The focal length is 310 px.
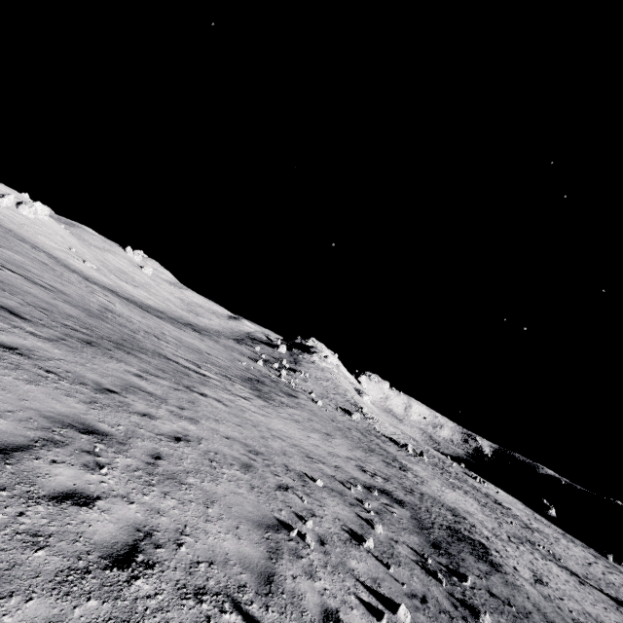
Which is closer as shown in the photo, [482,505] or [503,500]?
[482,505]

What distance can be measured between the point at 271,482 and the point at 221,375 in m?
14.5

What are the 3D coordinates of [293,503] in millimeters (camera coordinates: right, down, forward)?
(-475, 5073, 8219)

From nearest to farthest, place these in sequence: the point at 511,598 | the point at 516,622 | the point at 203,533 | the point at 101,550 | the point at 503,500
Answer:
1. the point at 101,550
2. the point at 203,533
3. the point at 516,622
4. the point at 511,598
5. the point at 503,500

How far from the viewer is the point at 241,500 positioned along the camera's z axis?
666cm

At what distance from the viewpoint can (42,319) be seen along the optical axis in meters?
9.94

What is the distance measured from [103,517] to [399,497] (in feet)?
54.5

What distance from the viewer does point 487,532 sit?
2186 centimetres

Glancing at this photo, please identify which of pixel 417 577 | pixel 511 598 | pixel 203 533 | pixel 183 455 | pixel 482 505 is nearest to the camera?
pixel 203 533

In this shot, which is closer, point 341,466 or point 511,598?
point 511,598

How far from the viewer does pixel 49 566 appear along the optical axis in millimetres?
3006

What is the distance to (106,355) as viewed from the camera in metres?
10.6

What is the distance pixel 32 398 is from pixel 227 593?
182 inches

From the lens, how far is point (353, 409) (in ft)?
230

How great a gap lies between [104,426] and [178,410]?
376 centimetres

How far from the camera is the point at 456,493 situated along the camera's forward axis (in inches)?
1422

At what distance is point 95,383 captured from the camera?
791cm

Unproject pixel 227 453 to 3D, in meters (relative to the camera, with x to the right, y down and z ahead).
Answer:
(-2.38, 4.01, 8.81)

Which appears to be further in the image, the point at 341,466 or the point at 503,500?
the point at 503,500

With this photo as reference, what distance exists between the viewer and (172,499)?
17.2 ft

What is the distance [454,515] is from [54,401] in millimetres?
24429

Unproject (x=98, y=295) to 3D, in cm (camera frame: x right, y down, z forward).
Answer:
(-1583, -120, 2319)

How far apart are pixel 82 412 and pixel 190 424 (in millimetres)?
3470
